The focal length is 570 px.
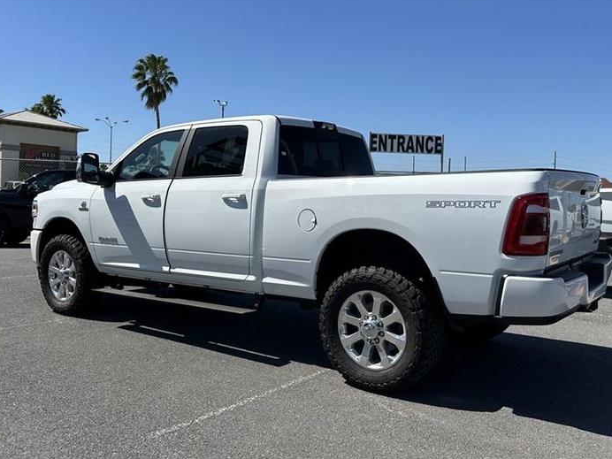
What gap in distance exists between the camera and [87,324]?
19.9 ft

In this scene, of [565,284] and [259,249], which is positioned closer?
[565,284]

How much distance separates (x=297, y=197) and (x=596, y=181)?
7.98 ft

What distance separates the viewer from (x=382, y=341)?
4.18 metres

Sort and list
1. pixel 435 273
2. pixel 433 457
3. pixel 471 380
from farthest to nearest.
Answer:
pixel 471 380 → pixel 435 273 → pixel 433 457

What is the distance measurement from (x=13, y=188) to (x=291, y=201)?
1186 centimetres

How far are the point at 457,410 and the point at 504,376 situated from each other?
95 centimetres

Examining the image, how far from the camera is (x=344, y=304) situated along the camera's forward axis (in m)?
4.31

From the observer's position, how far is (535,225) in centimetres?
361

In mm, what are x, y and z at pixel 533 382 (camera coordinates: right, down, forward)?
(1790, 1200, 4578)

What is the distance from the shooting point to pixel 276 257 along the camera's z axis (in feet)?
15.3

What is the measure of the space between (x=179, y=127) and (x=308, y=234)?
197cm

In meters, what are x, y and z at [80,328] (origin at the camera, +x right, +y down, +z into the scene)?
(-2.30, 1.00, 5.85)

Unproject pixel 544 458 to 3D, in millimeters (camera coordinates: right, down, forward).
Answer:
(1339, 1285, 3288)

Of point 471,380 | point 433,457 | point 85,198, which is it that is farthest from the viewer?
point 85,198

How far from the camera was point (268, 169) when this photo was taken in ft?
15.8

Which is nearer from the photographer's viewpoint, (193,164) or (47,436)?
(47,436)

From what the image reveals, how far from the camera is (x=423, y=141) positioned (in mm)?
15335

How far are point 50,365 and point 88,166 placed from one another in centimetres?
225

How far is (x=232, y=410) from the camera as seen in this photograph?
3823 mm

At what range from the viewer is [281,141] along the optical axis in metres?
4.98

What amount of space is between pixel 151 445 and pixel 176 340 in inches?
89.5
